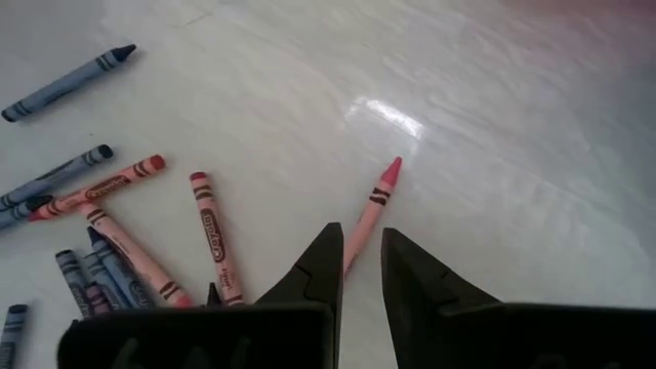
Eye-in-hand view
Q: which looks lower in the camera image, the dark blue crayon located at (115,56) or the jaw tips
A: The jaw tips are lower in the camera image.
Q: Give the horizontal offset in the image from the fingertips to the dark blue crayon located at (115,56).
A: Estimate: 13.8 cm to the left.
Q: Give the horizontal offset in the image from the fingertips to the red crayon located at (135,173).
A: Estimate: 12.0 cm to the left.
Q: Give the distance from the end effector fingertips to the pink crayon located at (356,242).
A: 5.7 cm in a straight line.
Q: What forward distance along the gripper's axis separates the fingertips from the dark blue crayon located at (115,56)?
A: I'd say 11.4 cm.
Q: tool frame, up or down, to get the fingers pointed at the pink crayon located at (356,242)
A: Go down.
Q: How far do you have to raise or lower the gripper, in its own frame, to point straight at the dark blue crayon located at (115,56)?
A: 5.9 cm up in the tool frame.
